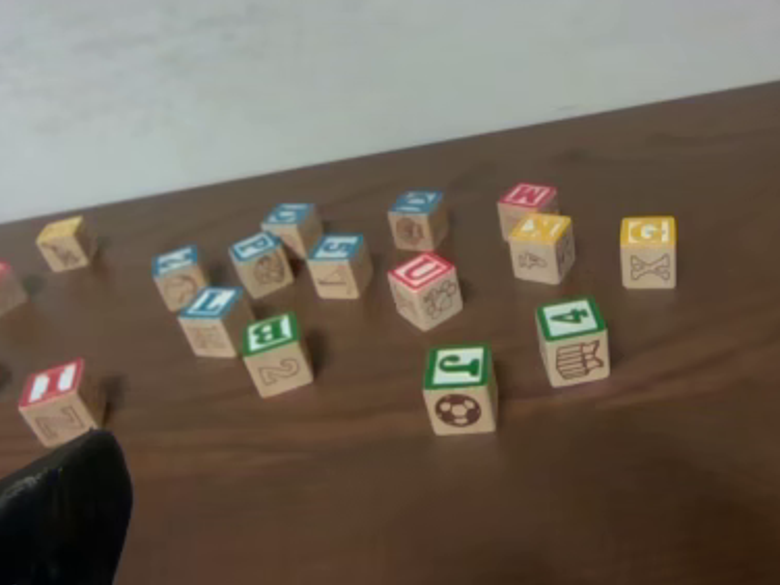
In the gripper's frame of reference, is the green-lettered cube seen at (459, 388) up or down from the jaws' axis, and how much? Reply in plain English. It's 117mm down in the gripper's frame.
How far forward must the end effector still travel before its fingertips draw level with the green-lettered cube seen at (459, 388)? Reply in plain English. 179mm in the pointing direction.
